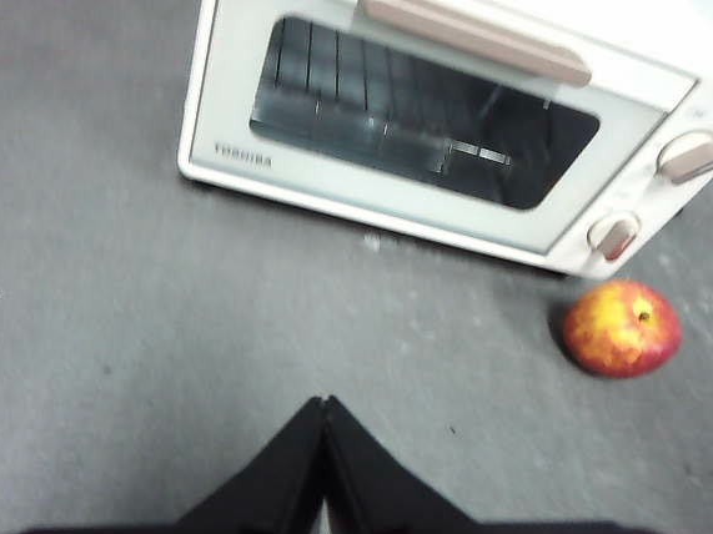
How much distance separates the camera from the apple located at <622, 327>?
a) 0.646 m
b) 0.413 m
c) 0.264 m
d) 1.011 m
b)

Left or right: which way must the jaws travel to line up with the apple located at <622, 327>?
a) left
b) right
b)

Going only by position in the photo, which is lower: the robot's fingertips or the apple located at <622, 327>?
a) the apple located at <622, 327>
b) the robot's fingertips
b)

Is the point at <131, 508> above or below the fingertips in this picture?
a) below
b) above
a)

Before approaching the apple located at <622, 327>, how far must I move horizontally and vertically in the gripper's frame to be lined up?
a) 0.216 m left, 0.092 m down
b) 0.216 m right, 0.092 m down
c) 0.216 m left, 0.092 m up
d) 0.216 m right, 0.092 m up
b)

